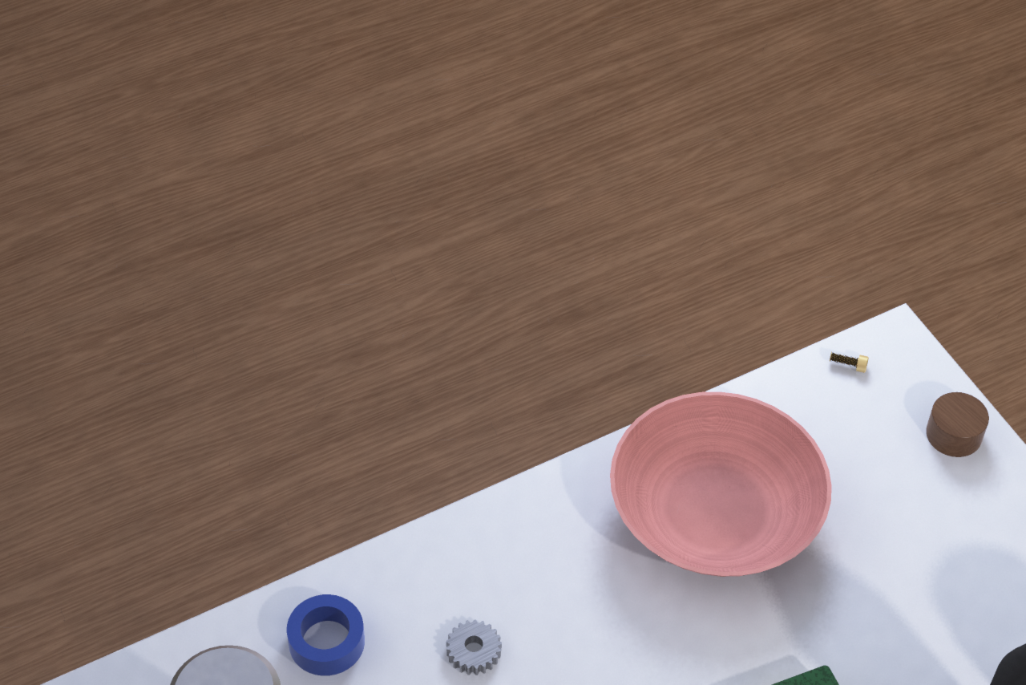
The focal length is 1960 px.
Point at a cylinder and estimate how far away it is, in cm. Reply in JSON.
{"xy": [957, 424], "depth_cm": 138.3}
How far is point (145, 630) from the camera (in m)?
1.992
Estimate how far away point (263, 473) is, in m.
2.112
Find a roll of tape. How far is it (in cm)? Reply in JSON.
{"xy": [319, 614], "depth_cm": 129.8}
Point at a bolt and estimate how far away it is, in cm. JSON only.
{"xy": [851, 361], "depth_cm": 143.6}
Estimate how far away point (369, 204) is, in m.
2.354
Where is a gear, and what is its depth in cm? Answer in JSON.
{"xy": [476, 658], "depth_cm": 128.0}
